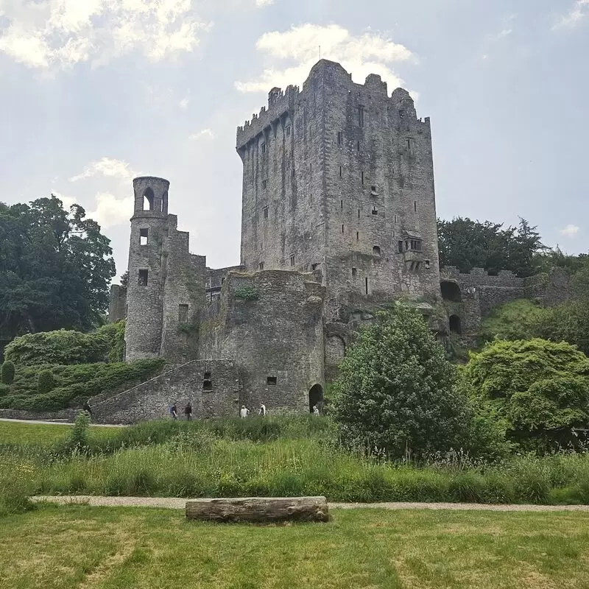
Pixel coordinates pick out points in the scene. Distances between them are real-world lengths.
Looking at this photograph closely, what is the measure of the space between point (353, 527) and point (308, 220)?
36.6 meters

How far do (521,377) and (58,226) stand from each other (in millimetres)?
41049

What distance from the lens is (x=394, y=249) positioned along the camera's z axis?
46875 millimetres

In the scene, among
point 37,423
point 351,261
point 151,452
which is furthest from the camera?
point 351,261

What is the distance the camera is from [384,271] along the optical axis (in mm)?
45875

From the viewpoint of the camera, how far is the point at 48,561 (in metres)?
8.67

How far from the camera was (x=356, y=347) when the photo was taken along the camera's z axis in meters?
19.9

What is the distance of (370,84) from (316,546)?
44465 mm

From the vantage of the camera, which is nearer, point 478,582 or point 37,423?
point 478,582

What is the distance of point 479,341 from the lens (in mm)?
44906

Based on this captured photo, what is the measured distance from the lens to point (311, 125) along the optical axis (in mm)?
47031

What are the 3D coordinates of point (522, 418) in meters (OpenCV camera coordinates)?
(6.55, 3.57, 18.94)

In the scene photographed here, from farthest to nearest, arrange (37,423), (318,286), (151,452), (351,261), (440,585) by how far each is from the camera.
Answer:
(351,261) > (318,286) > (37,423) > (151,452) > (440,585)

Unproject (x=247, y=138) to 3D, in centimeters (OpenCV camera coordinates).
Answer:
(-401, -1321, 5562)

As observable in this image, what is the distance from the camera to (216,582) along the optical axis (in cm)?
827

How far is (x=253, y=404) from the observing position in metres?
29.5

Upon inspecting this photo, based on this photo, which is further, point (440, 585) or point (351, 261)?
point (351, 261)

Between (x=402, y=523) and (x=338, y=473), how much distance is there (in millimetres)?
3350

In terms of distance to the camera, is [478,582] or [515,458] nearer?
[478,582]

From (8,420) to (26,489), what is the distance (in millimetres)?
15714

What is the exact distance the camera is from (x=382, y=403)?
1717 cm

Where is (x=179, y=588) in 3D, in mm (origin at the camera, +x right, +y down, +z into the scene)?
(-1415, 3613, 8094)

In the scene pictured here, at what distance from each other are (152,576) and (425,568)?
3.54 metres
